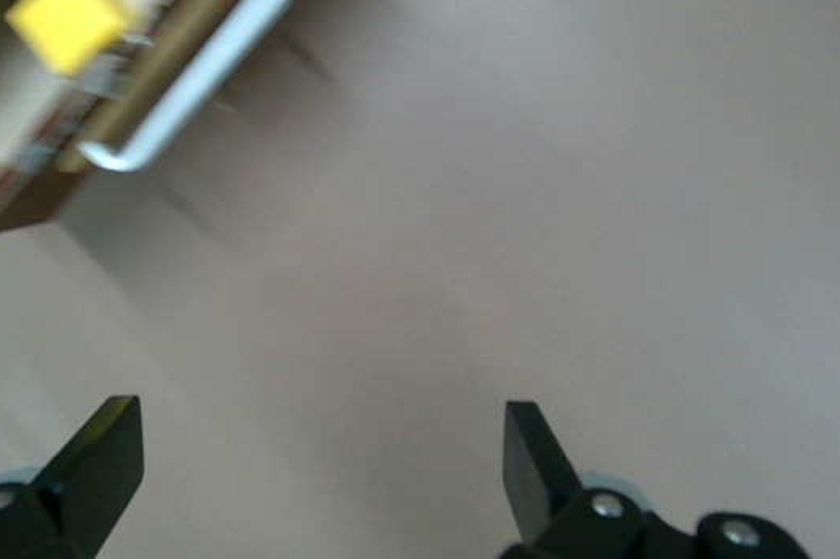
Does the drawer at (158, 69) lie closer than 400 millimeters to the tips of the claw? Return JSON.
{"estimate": true}
